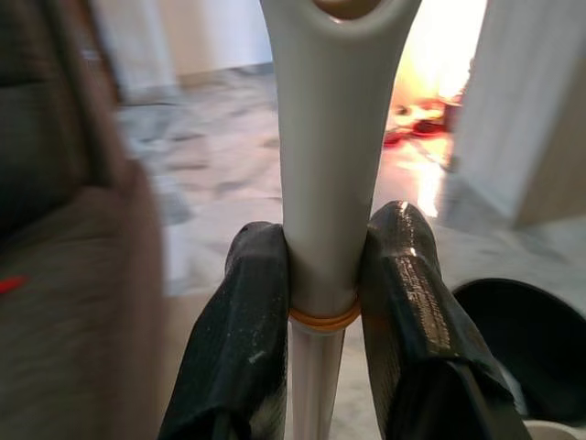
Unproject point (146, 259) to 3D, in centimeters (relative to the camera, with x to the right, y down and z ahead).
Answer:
(-34.0, 9.1, 83.8)

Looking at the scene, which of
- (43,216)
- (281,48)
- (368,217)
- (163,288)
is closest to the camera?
(281,48)

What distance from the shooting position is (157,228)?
3.068 ft

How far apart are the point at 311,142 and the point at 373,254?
28mm

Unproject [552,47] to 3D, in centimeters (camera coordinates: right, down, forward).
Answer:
(65.0, -43.8, 94.5)

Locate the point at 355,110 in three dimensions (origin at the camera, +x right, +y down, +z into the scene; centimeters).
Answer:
(1.0, -1.9, 6.4)

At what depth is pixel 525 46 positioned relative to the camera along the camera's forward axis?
103.5cm

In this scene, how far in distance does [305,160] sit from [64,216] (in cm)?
86.7

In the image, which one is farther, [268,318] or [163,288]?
[163,288]

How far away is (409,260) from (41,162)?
88.2 centimetres

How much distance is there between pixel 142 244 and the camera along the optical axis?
2.719 feet

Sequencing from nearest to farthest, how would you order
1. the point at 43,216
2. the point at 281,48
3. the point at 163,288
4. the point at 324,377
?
the point at 281,48, the point at 324,377, the point at 43,216, the point at 163,288

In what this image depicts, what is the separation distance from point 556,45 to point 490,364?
3.815ft

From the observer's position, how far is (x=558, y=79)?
0.94m

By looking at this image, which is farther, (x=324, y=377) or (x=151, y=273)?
(x=151, y=273)

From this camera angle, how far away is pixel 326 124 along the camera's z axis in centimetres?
6.6

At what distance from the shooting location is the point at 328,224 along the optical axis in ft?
0.26

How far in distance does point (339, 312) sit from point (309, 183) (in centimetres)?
4.0

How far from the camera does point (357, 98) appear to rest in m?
0.06

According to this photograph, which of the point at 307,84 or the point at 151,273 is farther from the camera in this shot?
the point at 151,273

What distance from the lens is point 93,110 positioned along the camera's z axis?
31.24 inches

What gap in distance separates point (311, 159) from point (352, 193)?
0.44 inches

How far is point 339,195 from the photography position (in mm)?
74
